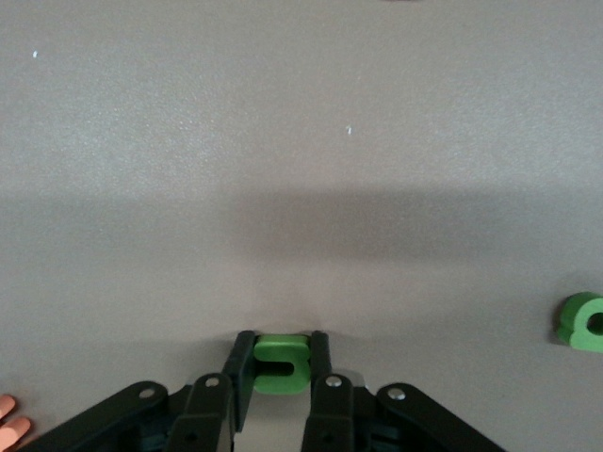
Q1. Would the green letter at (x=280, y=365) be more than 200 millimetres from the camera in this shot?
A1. No.

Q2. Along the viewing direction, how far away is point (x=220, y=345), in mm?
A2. Roughly 159 millimetres.

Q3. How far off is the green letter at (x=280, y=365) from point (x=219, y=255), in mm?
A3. Best guess: 54 millimetres.

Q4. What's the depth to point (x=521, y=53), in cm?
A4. Approximately 14.7 centimetres.

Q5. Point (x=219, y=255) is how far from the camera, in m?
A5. Its depth is about 0.154 metres.

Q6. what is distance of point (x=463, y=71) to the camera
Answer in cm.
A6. 14.7 centimetres or so.

